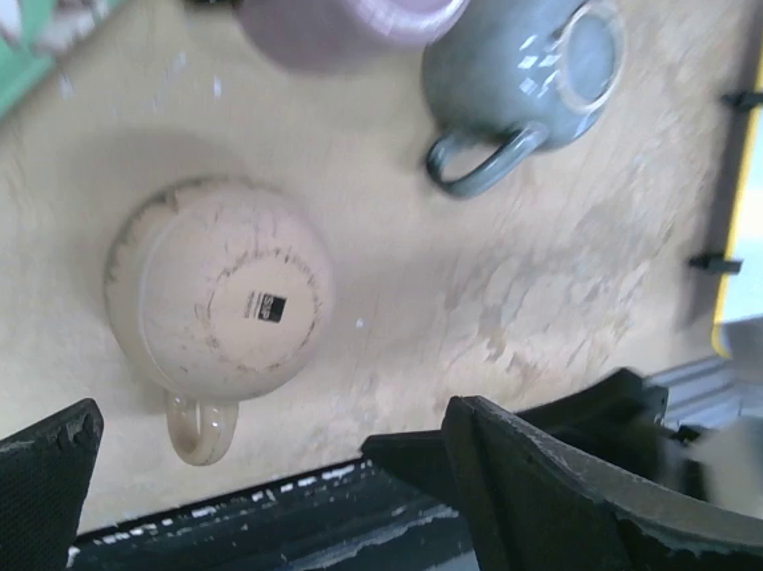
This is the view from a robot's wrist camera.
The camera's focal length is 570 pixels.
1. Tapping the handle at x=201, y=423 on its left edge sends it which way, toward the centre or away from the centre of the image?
Toward the centre.
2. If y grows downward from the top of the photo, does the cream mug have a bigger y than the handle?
No.
